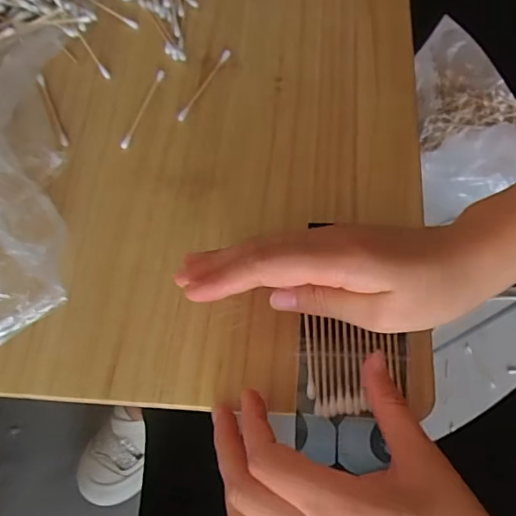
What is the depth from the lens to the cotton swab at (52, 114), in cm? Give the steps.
Edges: (39, 74), (66, 147)
Actual size across the line of sight ≈ 5.8 cm
Apparent size = √((66 - 39)² + (147 - 74)²) = 78 px
Focal length ≈ 490 px
Distance = focal length × actual size / apparent size = 490 × 5.8 / 78 = 36.4 cm
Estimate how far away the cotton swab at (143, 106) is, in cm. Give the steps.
Edges: (163, 69), (122, 149)
Actual size across the line of sight ≈ 6.6 cm
Apparent size = √((163 - 122)² + (149 - 69)²) = 90 px
Distance = focal length × actual size / apparent size = 490 × 6.6 / 90 = 35.9 cm
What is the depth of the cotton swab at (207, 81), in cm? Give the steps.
Edges: (229, 50), (178, 121)
Actual size across the line of sight ≈ 6.5 cm
Apparent size = √((229 - 178)² + (121 - 50)²) = 87 px
Distance = focal length × actual size / apparent size = 490 × 6.5 / 87 = 36.6 cm
